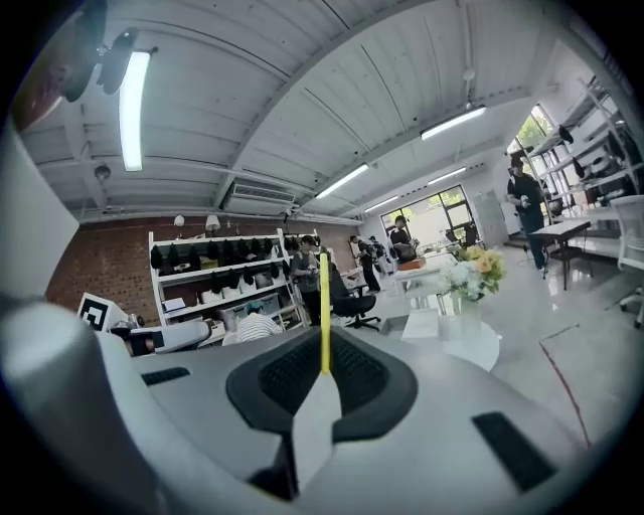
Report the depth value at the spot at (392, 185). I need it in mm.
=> 3912 mm
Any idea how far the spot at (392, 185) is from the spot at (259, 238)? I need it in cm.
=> 377.2 cm
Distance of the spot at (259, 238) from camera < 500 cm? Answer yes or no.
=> yes
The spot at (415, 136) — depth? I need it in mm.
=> 1913 mm
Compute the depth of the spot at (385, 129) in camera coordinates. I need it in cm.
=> 191.9 cm
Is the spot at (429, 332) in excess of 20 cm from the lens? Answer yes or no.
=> yes
